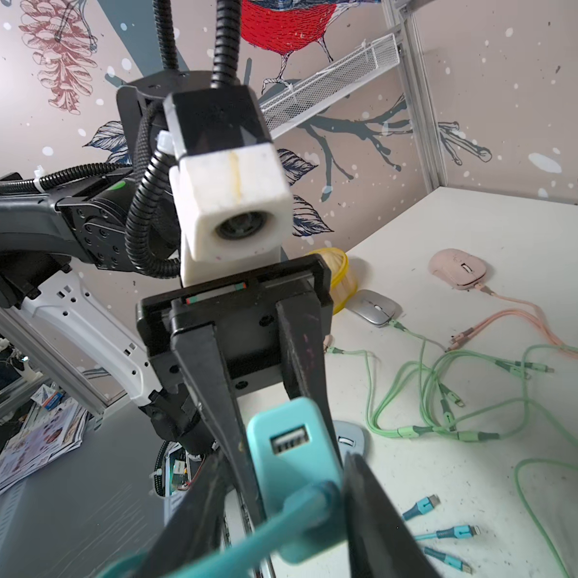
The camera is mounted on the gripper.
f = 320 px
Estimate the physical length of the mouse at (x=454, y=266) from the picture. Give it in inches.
about 3.4 in
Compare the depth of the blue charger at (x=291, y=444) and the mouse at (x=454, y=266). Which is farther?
the mouse
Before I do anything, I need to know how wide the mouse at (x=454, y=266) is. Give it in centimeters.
about 5.9 cm
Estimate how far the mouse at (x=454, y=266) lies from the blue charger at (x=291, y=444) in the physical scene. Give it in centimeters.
about 53.7 cm
